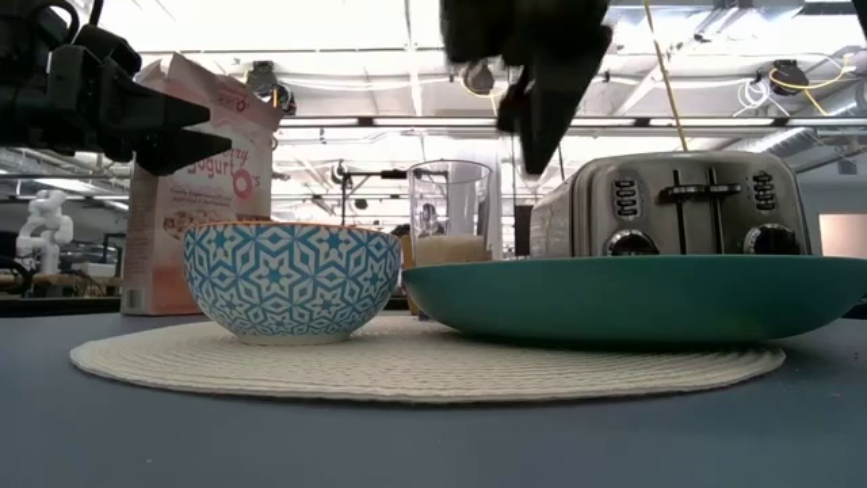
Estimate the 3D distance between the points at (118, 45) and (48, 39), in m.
0.07
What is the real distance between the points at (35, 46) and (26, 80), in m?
0.04
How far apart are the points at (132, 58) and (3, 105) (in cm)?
10.9
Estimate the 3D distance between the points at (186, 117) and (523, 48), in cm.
28.7
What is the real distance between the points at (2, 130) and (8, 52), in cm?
6.9
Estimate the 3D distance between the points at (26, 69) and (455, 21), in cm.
39.5
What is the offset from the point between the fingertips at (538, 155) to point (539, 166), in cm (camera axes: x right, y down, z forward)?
0.6, 0.4, 2.0
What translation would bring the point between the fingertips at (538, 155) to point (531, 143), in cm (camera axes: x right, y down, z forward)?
0.2, -1.4, 2.7
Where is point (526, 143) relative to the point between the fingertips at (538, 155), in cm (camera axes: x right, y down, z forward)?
-0.2, -1.4, 2.7
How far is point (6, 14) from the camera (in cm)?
38.3
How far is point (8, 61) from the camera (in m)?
0.39
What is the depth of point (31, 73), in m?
0.41
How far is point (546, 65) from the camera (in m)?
0.27
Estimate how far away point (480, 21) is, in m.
0.31
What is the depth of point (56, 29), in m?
0.42
